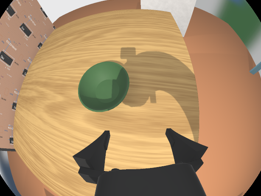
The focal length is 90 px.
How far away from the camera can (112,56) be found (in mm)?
241

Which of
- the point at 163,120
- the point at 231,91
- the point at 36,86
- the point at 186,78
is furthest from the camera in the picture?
the point at 231,91

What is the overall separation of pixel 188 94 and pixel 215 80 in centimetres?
134.8

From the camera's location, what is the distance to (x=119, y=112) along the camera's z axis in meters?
0.194

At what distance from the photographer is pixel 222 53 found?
1087 millimetres

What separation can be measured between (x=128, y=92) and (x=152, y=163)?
6.37 inches

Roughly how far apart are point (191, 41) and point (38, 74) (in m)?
1.942

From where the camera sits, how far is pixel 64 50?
28.5cm

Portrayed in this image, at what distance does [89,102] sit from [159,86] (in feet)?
0.509

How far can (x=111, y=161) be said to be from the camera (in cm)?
16.4

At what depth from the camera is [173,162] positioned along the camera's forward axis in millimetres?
151

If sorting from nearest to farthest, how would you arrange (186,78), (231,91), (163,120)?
(163,120)
(186,78)
(231,91)

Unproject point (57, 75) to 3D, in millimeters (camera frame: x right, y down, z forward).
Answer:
(-249, -76, 246)

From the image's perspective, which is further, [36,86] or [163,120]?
[36,86]

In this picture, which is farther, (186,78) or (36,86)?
(36,86)

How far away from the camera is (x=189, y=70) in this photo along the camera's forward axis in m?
0.211

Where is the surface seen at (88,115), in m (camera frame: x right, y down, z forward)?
(-0.097, 0.041, 0.197)

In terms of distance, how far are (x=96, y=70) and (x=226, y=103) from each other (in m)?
1.571

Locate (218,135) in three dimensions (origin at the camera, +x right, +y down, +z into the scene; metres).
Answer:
(1.098, 0.475, 0.731)

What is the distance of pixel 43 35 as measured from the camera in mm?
346

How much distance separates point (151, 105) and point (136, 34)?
0.779 feet

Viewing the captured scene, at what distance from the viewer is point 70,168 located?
158 millimetres
